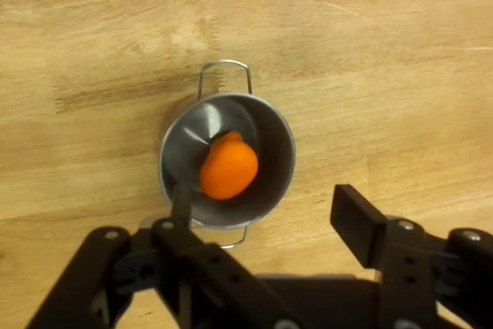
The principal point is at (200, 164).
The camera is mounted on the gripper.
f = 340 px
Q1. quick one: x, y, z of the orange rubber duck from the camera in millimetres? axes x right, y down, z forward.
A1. [22, 4, 256]

